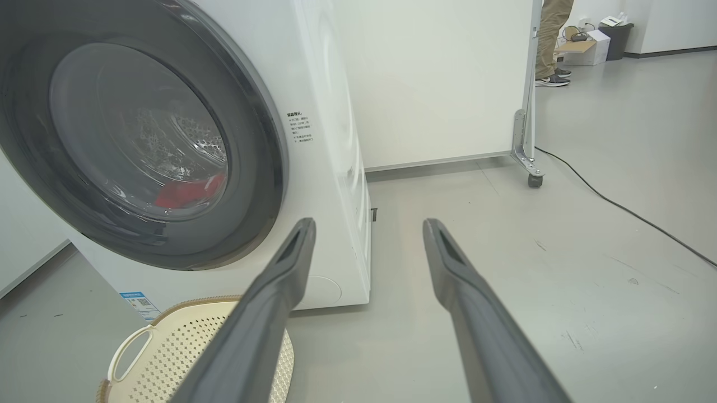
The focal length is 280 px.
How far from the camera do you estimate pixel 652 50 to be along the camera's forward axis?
6.081 ft

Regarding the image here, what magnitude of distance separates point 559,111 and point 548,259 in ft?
3.362

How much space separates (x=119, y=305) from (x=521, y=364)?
0.957 meters

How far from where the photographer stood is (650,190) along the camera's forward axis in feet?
2.238

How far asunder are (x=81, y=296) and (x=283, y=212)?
815 mm

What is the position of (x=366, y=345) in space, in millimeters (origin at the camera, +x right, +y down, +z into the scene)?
(16, 255, 484)

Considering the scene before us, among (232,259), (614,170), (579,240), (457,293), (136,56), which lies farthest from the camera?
(614,170)

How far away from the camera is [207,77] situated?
1.016ft

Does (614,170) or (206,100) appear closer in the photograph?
(206,100)

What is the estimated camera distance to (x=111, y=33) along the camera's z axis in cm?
29.6

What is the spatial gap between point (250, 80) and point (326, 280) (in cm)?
34.6

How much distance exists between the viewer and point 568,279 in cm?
51.8

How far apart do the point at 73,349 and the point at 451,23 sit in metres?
1.218

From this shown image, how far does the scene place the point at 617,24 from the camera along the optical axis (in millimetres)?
1873

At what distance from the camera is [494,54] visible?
0.746m

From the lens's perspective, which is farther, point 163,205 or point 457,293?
point 163,205

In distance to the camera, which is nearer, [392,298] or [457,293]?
[457,293]

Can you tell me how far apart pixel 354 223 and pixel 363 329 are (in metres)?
0.204

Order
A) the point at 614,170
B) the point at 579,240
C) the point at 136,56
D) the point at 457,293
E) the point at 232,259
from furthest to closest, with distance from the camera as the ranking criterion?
the point at 614,170 → the point at 579,240 → the point at 232,259 → the point at 136,56 → the point at 457,293

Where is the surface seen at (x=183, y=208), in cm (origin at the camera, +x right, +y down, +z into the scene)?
(-27.9, 1.3, 43.9)

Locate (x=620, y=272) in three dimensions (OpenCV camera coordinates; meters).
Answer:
(0.504, 0.137, 0.505)

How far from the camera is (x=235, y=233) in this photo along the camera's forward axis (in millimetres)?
404

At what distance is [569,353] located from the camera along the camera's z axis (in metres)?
0.410
